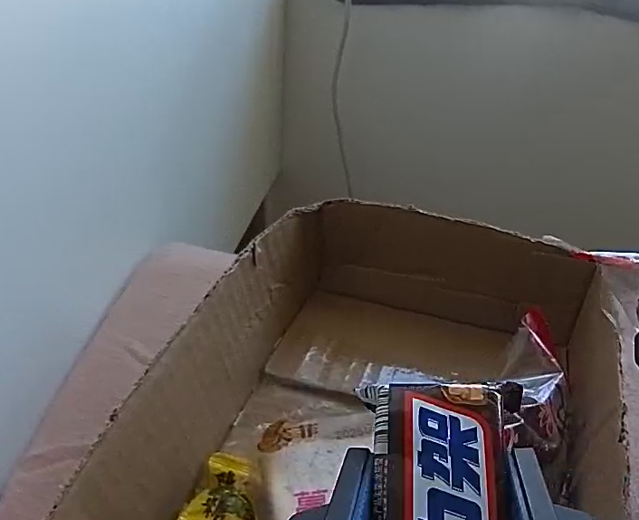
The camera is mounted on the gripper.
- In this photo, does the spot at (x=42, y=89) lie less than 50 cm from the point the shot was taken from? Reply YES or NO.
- YES
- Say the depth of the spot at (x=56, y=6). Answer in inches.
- Estimated at 9.4 in.
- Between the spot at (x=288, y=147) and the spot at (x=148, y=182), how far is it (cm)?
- I'd say 39.4 cm.
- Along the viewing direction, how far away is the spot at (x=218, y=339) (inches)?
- The depth is 9.5 in.
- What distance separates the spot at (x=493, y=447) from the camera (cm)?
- Estimated at 10.5 cm.
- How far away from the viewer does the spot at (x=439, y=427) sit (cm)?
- 10.8 cm from the camera.
